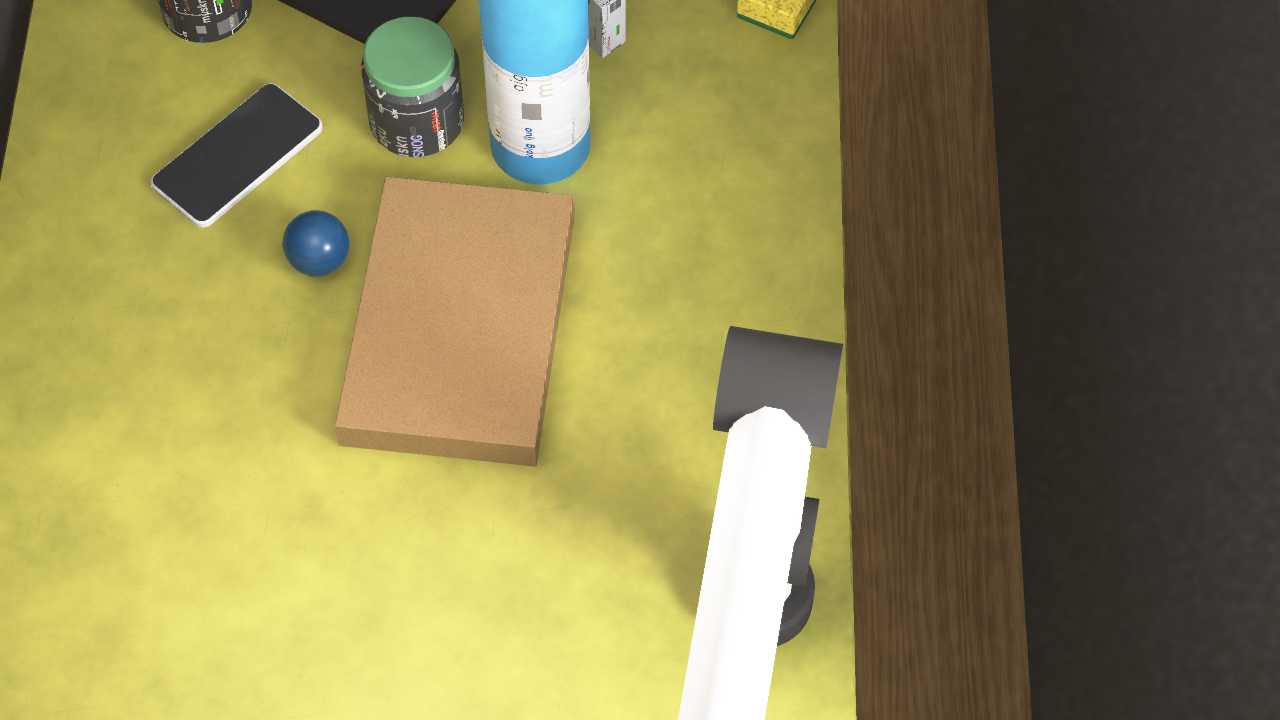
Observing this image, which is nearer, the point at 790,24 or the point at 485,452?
the point at 485,452

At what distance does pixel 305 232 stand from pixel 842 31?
4.291 feet

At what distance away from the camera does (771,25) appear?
2191mm

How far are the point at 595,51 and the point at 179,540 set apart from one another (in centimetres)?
58.8

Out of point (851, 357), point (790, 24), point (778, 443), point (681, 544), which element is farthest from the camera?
point (851, 357)

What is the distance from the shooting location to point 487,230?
2048 millimetres

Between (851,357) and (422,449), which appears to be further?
(851,357)

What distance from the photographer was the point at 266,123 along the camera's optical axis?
2135 mm

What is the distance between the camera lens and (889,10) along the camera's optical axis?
3.19 meters

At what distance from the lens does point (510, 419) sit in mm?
1957

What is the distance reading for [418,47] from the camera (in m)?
2.06

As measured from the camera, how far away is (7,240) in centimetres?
208.1

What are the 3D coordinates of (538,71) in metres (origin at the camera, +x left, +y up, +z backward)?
(0.082, 0.234, -1.974)

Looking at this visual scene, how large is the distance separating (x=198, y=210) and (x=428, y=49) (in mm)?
243

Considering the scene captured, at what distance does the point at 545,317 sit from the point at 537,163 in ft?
0.51

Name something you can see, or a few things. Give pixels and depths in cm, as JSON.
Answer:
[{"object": "jar", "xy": [412, 87], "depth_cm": 204.0}, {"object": "phone", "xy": [236, 155], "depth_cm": 211.7}]

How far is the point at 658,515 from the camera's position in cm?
195.4

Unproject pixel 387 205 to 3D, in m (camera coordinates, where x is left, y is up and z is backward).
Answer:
(0.214, 0.131, -2.060)
